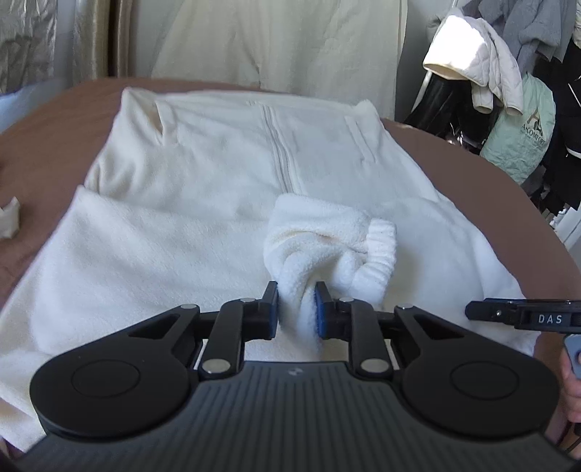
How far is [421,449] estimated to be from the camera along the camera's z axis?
3.4cm

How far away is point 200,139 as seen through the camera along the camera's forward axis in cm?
32.3

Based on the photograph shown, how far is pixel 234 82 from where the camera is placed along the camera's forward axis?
2.547 feet

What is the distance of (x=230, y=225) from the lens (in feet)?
0.783

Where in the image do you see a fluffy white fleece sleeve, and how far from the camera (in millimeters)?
(320,240), 161 millimeters

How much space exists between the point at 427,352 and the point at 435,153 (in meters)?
0.580

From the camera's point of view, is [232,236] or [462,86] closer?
[232,236]

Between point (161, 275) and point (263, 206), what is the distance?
0.122m

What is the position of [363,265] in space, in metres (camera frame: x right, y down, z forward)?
(0.041, 0.021, 0.156)

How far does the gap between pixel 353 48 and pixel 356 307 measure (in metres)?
0.883

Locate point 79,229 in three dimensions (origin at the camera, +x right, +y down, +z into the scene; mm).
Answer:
(-192, -1, 191)

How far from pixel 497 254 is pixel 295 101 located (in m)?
0.469

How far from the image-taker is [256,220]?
0.250m

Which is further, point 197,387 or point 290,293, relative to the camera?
point 290,293

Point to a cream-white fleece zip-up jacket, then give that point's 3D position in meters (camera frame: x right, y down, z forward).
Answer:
(225, 171), at (-0.075, -0.066, 0.295)

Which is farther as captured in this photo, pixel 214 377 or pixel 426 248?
pixel 426 248

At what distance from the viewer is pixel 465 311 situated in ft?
0.695

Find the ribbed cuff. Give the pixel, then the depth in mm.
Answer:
[380,251], 160 mm

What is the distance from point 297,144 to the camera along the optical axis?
37.5 centimetres

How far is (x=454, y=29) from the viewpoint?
0.677m
